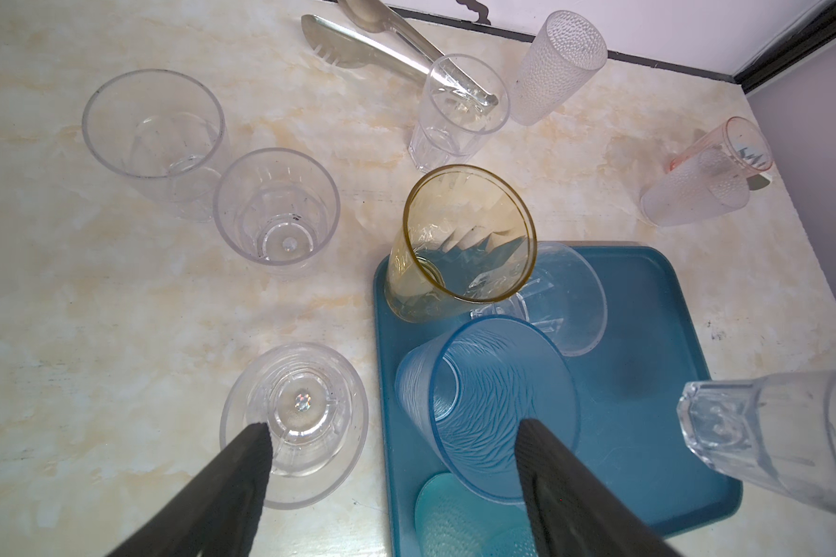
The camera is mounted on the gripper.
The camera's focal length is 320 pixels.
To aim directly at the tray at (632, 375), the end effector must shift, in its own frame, down.
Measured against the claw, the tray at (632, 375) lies right.
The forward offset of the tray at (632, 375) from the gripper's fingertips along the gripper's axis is 7.5 inches.
